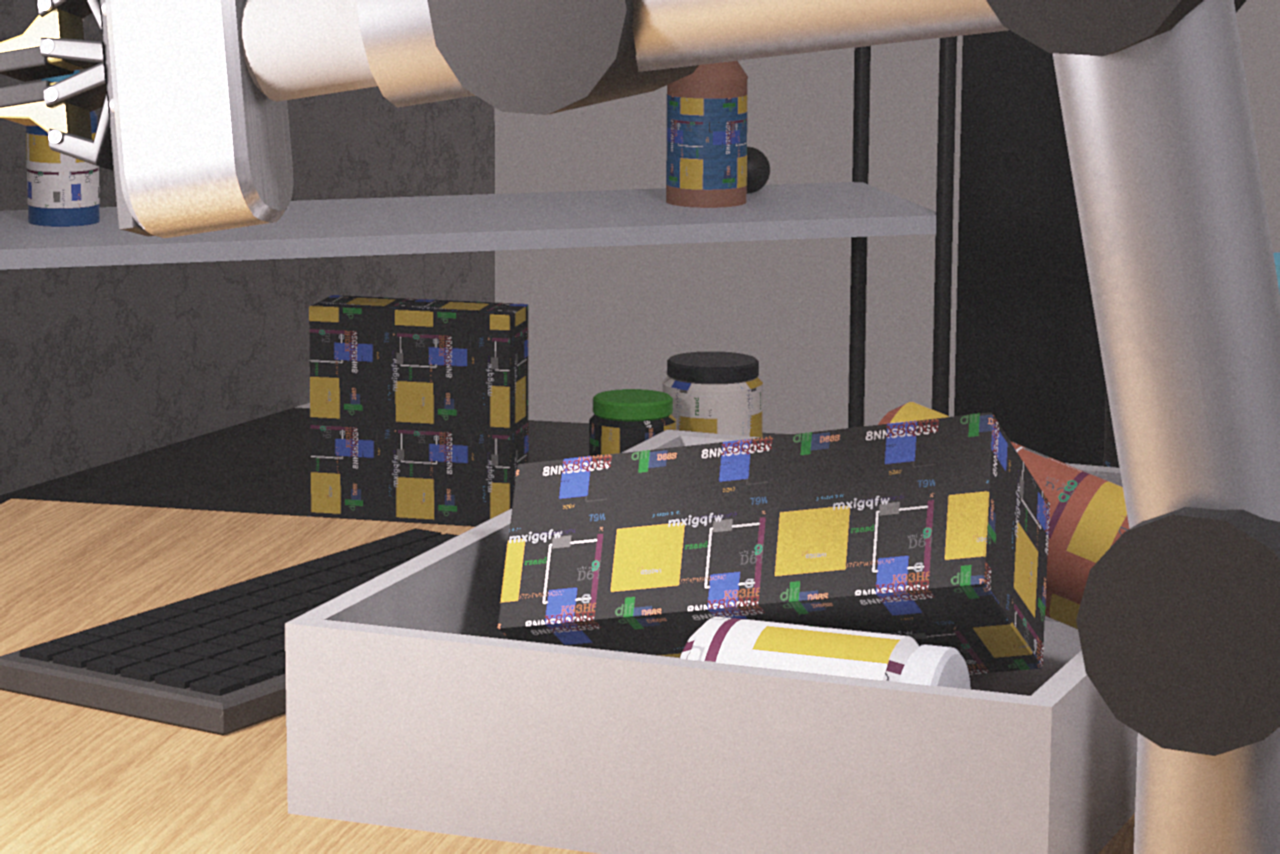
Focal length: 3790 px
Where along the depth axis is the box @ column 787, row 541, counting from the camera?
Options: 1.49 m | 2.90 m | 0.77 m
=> 1.49 m
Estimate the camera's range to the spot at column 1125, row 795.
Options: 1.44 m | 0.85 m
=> 1.44 m
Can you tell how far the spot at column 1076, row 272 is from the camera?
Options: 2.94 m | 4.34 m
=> 4.34 m
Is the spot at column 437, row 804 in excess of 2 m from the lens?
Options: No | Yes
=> No
